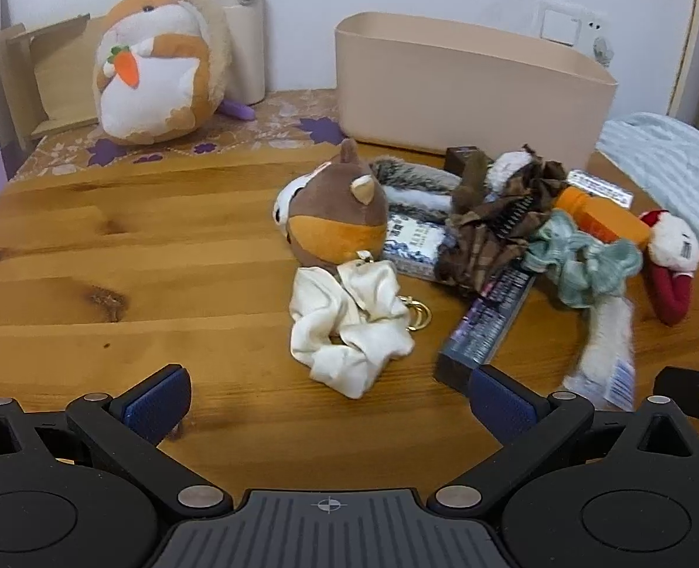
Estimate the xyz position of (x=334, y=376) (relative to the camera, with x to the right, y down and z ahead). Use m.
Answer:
(-0.007, 0.045, 0.213)

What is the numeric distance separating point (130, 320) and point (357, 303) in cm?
14.3

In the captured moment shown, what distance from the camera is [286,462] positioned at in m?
0.193

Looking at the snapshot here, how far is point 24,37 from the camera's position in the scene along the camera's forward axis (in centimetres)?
37.2

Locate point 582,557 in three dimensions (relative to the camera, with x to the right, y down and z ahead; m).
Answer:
(0.032, 0.037, 0.045)

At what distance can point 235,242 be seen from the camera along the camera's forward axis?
1.021 feet

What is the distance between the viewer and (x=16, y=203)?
1.128 feet

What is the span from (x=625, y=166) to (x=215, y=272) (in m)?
0.521

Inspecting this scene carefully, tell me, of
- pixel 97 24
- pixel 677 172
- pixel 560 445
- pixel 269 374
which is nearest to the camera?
pixel 560 445

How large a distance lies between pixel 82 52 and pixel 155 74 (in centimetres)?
19.5

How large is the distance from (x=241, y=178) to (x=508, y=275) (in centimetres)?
24.8

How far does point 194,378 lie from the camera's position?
0.731ft

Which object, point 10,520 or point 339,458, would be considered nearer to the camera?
point 10,520

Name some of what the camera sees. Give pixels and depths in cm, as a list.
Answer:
- red-white plush [674, 257]: 27.4 cm
- cream bottle [241, 34]: 44.8 cm
- green scrunchie [583, 257]: 25.5 cm
- wooden stand [38, 81]: 44.0 cm
- brown-orange plush [337, 216]: 24.1 cm
- brown scrunchie [495, 216]: 24.4 cm

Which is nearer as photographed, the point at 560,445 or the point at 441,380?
the point at 560,445

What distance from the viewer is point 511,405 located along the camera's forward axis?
0.357ft

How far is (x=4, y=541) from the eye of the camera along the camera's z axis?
0.039 m

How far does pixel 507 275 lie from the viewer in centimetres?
26.4
